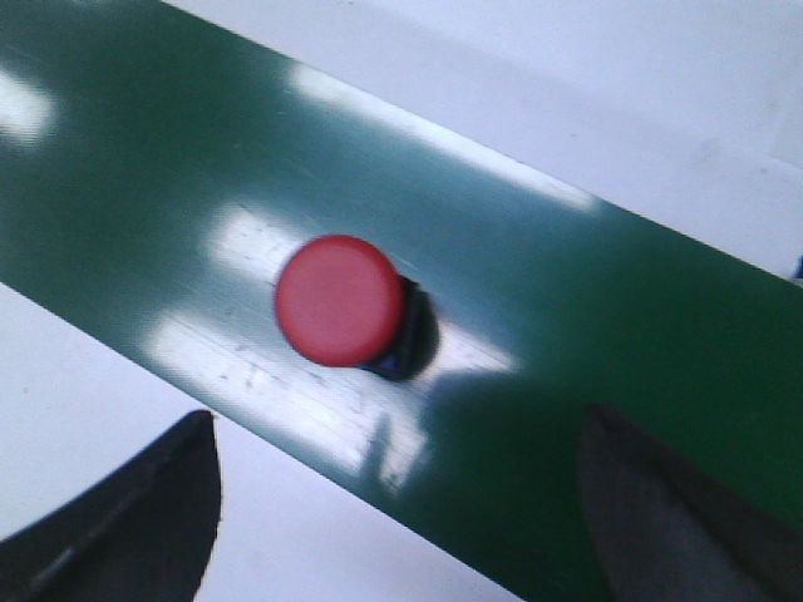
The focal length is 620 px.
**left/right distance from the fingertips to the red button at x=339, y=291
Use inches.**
Looks like 0.7in to the left.

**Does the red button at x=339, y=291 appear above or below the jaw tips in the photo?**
The red button at x=339, y=291 appears above the jaw tips in the photo.

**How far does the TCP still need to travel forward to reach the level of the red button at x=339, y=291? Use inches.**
I'd say 2.0in.

